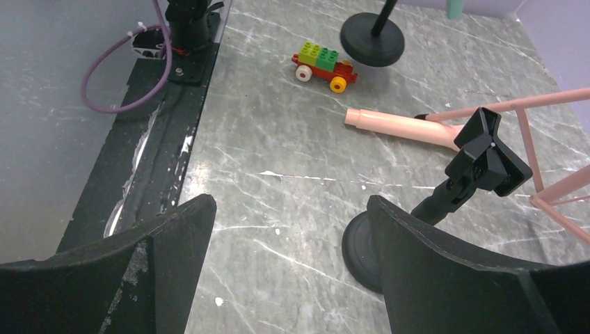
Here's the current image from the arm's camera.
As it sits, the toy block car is 49 mm tall.
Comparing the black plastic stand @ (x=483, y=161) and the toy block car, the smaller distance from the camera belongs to the black plastic stand.
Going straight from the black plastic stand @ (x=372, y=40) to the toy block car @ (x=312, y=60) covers 107 mm.
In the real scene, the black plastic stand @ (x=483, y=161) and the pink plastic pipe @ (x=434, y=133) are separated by 279 mm, point to point.
